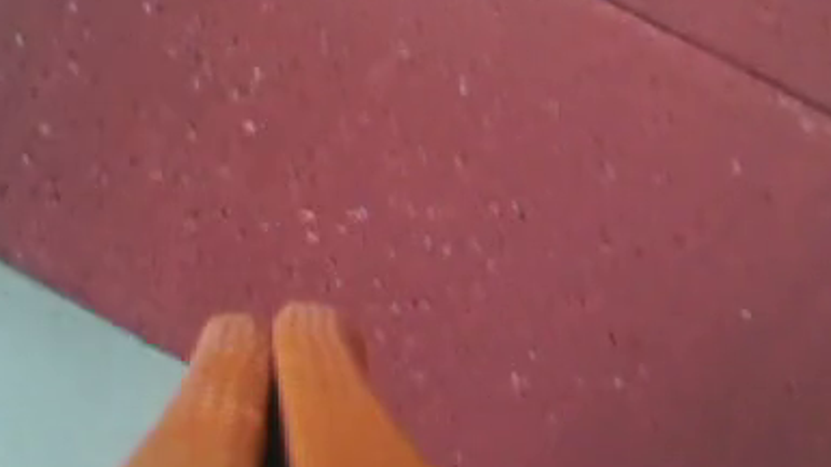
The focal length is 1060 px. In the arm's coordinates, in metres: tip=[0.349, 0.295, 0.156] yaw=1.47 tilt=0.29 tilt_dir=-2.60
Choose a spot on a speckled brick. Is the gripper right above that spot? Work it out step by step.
Speckled brick: pixel (458, 197)
Where the gripper would land: (364, 183)
Gap right in the picture ~ 0.020 m
Gap up in the picture ~ -0.003 m
Picture right, in the arm's axes = (cos(yaw), sin(yaw)) = (cos(1.47), sin(1.47)) = (0.101, 0.995)
Picture up, in the arm's axes = (-sin(yaw), cos(yaw)) = (-0.995, 0.101)
Move = gap right * picture right + gap up * picture up = 0.020 * (0.101, 0.995) + (-0.003) * (-0.995, 0.101) = (0.005, 0.020) m
New position = tip + move = (0.349, 0.295) + (0.005, 0.020) = (0.354, 0.315) m
Length of the move = sqrt(0.005**2 + 0.020**2) = 0.021 m
Lined up (within 0.02 m)? 0.021 >= 0.02, so no
